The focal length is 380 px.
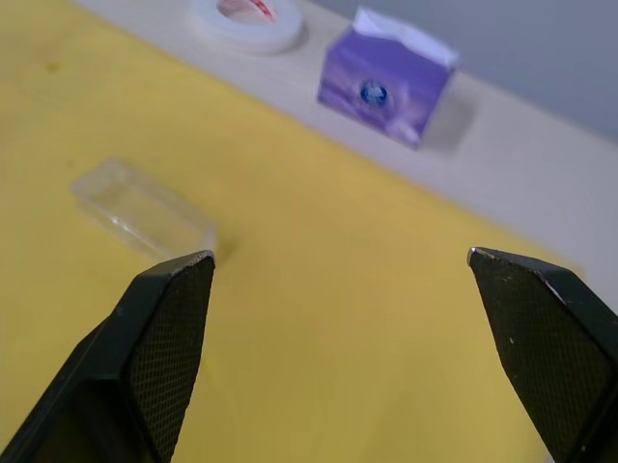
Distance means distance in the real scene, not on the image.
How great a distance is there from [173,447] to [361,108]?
1.210 ft

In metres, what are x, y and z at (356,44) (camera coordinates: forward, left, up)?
(0.378, -0.049, 0.183)

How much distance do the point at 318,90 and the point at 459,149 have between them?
0.167 metres

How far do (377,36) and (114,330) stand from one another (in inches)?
16.11

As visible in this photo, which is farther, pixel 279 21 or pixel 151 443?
pixel 279 21

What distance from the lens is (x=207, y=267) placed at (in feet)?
0.325

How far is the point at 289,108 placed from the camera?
390 mm

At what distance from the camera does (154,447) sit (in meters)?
0.064

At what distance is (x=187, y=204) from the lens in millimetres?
274

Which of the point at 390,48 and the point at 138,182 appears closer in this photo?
the point at 138,182

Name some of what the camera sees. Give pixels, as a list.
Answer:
- clear cover [143, 211]

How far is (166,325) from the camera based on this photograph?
0.069 m

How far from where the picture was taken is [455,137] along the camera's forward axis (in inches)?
16.33

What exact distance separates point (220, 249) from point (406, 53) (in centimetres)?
28.0

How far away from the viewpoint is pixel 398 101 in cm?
37.2

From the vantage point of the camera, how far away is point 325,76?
1.277ft

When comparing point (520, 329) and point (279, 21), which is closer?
point (520, 329)

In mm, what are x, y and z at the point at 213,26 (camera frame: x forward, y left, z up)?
(448, 111, 240)
